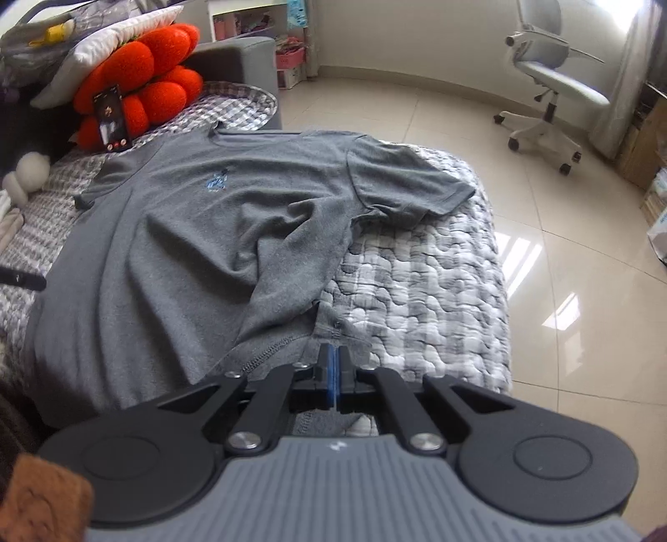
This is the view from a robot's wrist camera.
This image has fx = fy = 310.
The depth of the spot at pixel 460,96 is 174cm.
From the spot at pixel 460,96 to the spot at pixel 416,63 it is 38cm.
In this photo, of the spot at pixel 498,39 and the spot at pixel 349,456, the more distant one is the spot at pixel 498,39.
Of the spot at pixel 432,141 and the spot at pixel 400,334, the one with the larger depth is the spot at pixel 432,141.
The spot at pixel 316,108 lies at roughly 153cm from the camera.
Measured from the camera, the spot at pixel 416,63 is 168cm away.
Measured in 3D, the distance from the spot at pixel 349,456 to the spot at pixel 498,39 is 225cm.
